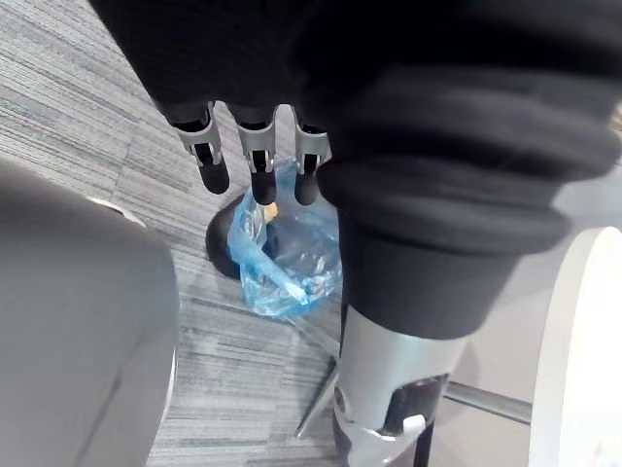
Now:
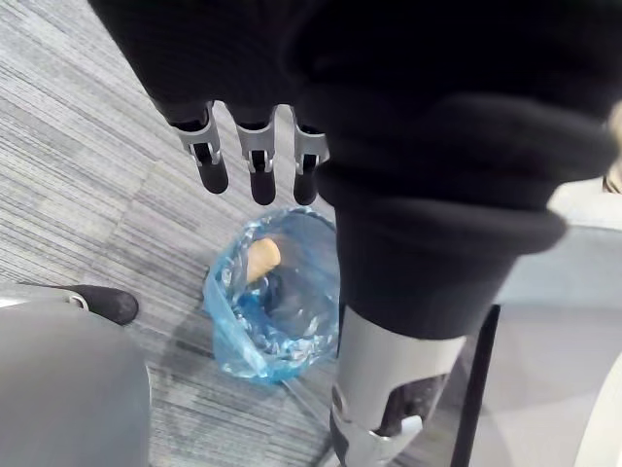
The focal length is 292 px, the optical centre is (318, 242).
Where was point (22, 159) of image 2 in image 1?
[1, 133]
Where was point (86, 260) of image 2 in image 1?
hidden
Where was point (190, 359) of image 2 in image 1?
[207, 313]
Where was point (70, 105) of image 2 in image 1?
[37, 69]
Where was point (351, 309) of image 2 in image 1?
on the gripper
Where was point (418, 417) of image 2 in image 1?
on the gripper
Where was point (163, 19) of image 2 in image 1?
on the gripper
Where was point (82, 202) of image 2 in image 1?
[72, 173]
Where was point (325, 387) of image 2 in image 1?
[326, 322]
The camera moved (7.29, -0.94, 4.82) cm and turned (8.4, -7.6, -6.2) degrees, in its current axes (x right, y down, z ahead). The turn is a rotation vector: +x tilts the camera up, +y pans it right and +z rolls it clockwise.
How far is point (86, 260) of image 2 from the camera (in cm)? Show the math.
In image 1: hidden, so can't triangulate
Estimated depth: about 49.2 cm
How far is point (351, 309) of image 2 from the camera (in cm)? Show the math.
In image 1: it moves with the camera, so can't triangulate
Estimated depth: about 7.6 cm
